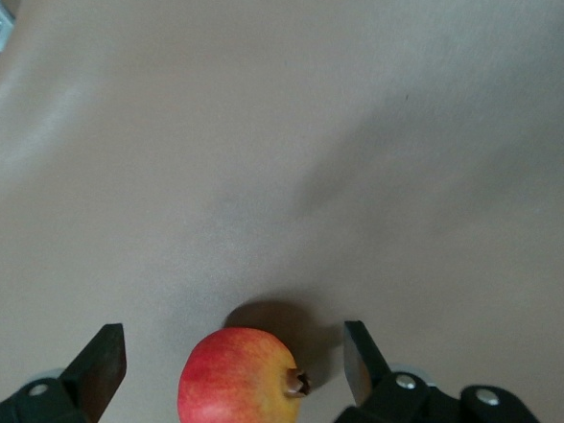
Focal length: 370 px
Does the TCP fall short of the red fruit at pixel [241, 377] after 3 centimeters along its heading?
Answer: Yes.
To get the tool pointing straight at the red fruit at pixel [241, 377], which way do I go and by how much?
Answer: 0.1 centimeters right / 5.3 centimeters down.
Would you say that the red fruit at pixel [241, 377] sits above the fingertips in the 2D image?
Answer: No.
